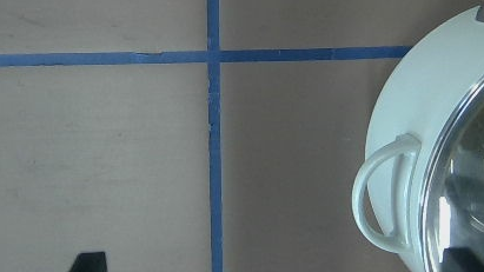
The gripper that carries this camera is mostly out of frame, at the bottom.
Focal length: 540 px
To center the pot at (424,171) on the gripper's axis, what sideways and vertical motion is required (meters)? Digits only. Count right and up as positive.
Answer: (+0.104, -0.021)
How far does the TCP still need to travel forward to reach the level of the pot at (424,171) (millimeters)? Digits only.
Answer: 159
